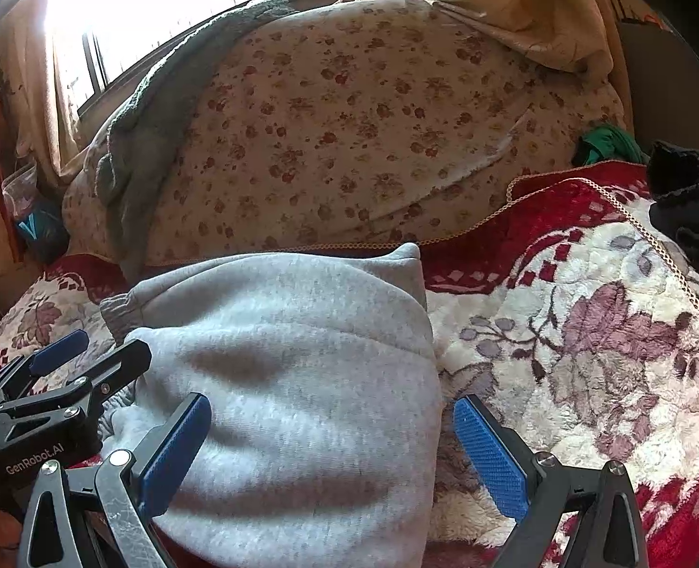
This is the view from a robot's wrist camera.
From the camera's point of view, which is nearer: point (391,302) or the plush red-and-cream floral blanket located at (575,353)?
Point (391,302)

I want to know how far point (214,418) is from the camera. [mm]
125 mm

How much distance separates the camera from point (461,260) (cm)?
42.5 cm

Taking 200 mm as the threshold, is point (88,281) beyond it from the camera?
Yep

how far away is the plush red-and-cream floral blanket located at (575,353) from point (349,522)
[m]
0.255 m

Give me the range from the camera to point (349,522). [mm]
95 mm

